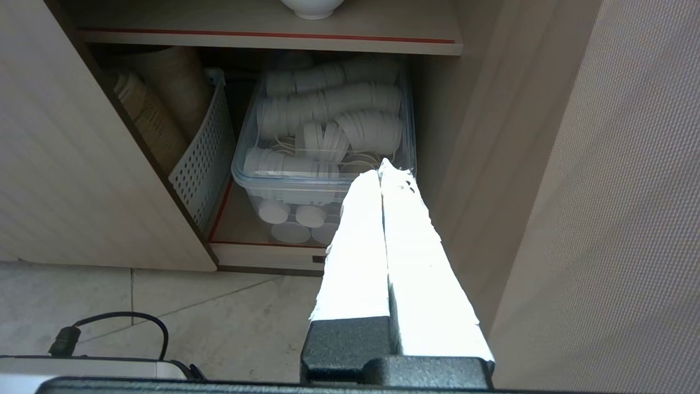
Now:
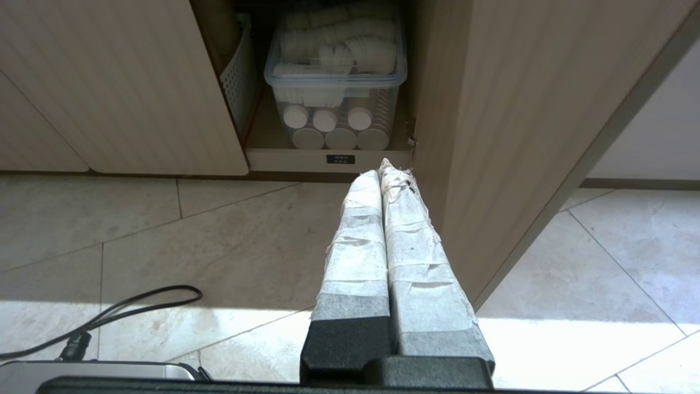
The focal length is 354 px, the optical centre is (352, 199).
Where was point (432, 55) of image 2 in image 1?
[454, 179]
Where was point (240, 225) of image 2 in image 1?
[204, 336]
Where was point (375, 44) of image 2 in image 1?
[375, 122]
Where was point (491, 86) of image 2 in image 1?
[578, 359]
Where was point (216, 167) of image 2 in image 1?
[176, 263]
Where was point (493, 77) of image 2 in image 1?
[585, 353]
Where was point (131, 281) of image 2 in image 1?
out of view
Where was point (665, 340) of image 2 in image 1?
out of view
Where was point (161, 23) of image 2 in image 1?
[78, 129]
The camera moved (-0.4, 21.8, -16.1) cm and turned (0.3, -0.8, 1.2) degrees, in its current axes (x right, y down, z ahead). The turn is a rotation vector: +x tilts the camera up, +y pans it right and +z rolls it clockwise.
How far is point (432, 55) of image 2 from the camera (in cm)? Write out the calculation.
In image 1: (454, 179)
Lens distortion: small
Corrected for the turn = (454, 179) rotated by (-0.3, 0.8, -1.2) degrees = (459, 179)
Shift in y = 179 − 55 = 124 px
Pixels from centre = 179 − 199 = -20 px
Depth = (focal length × move down − pixels from centre × move ahead) / shift = (354 × 21.8 − (-20) × (-16.1)) / 124 = (7717.2 − 322) / 124 = 7395.2 / 124 = 59.6 cm
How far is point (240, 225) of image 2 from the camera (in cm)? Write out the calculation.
In image 1: (204, 336)
Lens distortion: small
Corrected for the turn = (204, 336) rotated by (-0.3, 0.8, -1.2) degrees = (212, 340)
Shift in y = 340 − 225 = 115 px
Pixels from centre = 340 − 199 = 141 px
Depth = (focal length × move down − pixels from centre × move ahead) / shift = (354 × 21.8 − 141 × (-16.1)) / 115 = (7717.2 − (-2270.1)) / 115 = 9987.3 / 115 = 86.8 cm
